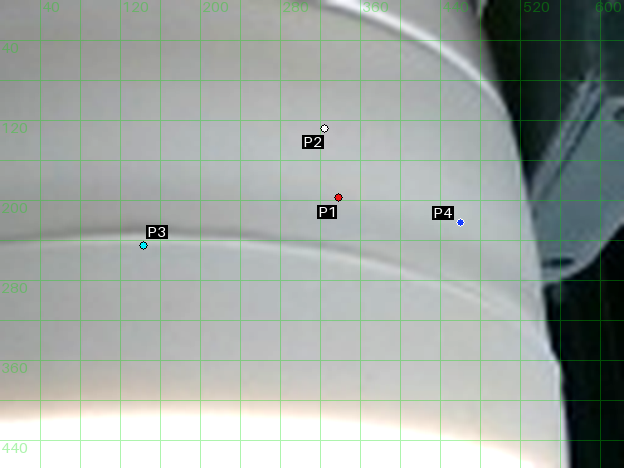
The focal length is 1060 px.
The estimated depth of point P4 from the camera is 6.5 cm.
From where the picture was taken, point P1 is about 6.1 cm away.
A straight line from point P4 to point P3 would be 2.0 cm long.
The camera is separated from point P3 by 5.6 cm.
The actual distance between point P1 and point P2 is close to 0.4 cm.
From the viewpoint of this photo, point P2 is 6.2 cm away.
